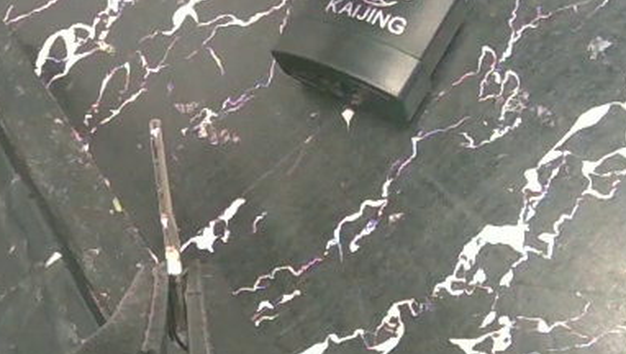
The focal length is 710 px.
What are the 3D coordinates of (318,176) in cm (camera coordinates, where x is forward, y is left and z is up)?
(27.7, -0.1, 0.0)

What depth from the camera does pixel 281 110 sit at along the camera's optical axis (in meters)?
0.29

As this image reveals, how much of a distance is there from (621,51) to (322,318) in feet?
0.44

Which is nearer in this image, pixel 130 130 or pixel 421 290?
pixel 421 290

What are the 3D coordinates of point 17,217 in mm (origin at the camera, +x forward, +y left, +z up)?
(322, 141, -19)

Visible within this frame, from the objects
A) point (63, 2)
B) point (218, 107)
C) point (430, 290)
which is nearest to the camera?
point (430, 290)

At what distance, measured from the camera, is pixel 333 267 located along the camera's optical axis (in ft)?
0.86

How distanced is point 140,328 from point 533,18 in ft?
0.69

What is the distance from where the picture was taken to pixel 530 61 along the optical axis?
0.872ft

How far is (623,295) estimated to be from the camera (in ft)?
0.77

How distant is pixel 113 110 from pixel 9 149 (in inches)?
2.53

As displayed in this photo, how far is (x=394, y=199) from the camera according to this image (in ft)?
0.87

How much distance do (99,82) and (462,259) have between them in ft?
0.61

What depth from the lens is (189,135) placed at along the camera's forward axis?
11.90 inches

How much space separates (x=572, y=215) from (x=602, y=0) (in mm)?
77

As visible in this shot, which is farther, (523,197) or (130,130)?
(130,130)

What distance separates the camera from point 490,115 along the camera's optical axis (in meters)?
0.26

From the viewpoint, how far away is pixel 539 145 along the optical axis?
255mm

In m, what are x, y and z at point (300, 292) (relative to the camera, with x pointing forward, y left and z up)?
(0.264, 0.005, -0.043)

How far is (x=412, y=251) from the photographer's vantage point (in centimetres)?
25.7

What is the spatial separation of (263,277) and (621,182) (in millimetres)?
124

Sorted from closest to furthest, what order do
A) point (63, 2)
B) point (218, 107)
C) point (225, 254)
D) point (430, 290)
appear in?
point (430, 290)
point (225, 254)
point (218, 107)
point (63, 2)

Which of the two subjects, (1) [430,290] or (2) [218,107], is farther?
(2) [218,107]
